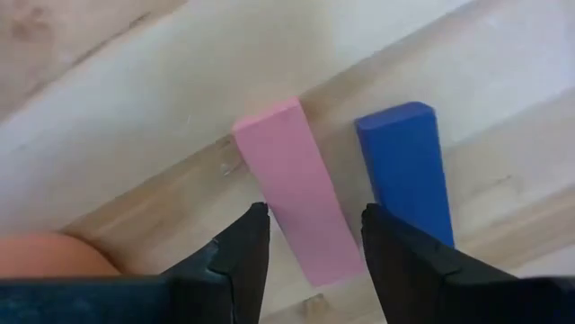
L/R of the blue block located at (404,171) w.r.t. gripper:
Right
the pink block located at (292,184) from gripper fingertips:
1.5cm
